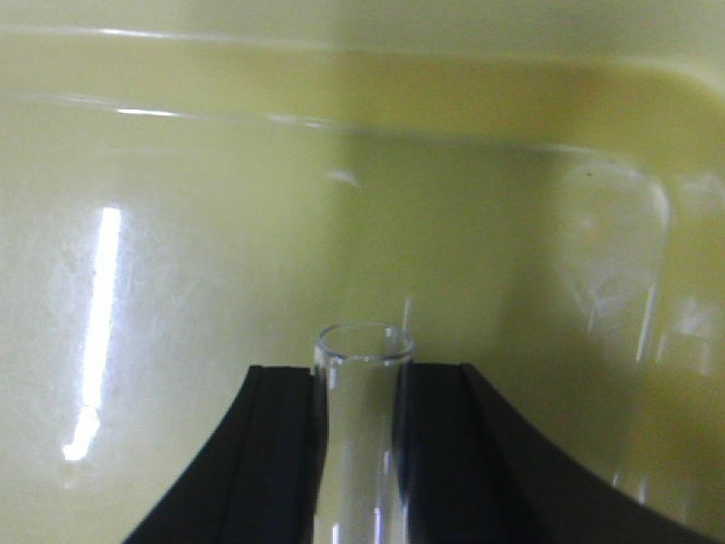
How much deeper does the point at (1, 334) sit in the image than the point at (540, 267)? [inches] Number only.
2.1

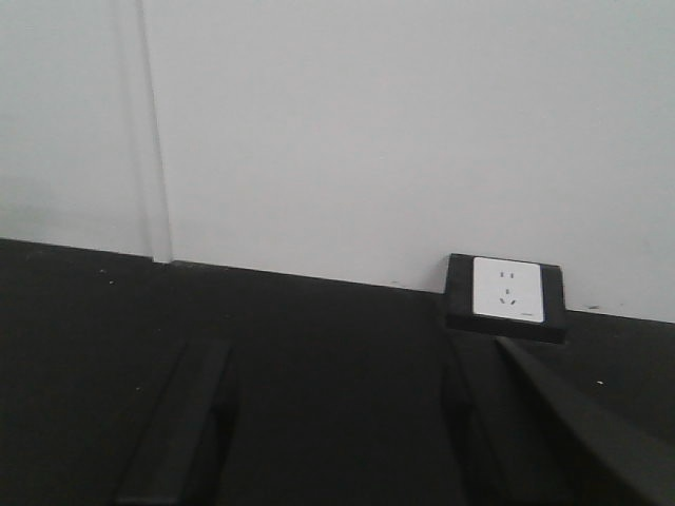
How much deeper does the point at (252, 330) sit in the image than the point at (192, 441)? [inches] Number only.
22.9

